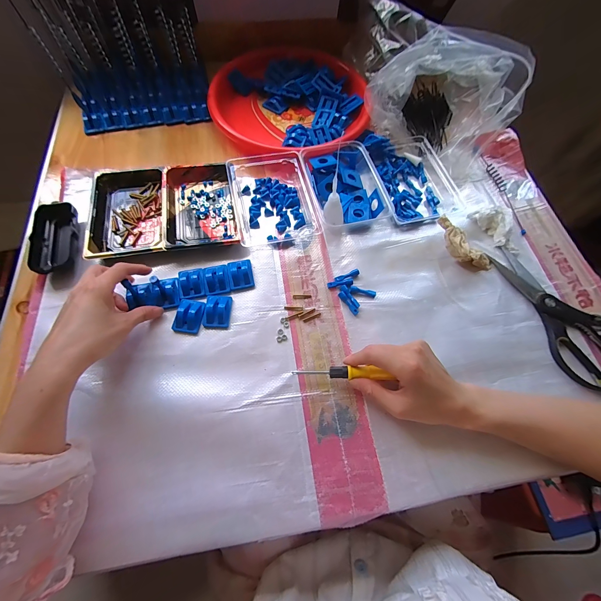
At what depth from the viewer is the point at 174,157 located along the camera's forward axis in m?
0.494

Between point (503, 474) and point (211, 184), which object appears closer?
point (503, 474)

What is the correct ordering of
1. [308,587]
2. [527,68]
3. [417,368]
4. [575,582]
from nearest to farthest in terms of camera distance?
[417,368], [308,587], [527,68], [575,582]

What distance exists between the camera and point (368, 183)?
1.622ft

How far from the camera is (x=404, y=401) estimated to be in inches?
11.54

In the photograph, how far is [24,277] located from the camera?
0.382 metres

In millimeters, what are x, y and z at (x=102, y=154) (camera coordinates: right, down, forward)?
(-354, -261, 490)

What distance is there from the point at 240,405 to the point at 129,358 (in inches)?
6.20

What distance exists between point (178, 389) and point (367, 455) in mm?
235

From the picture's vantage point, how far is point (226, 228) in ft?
1.409

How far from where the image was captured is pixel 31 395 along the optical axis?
0.233 m

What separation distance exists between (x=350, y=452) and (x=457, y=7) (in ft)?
3.217

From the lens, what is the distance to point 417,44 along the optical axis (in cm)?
45.5

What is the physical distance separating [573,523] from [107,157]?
113.8 centimetres

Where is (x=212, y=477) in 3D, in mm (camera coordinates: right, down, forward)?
(-95, 191, 296)

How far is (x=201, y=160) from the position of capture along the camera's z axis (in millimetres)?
492

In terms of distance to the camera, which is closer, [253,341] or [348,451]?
[348,451]

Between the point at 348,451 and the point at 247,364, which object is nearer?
the point at 348,451

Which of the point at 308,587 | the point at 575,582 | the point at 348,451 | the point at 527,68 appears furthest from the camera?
the point at 575,582

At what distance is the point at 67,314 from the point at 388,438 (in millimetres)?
369

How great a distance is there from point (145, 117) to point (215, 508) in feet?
2.089

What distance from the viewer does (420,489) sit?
0.984 feet

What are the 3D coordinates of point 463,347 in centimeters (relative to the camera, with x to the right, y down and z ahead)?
(22.0, 6.3, 37.0)
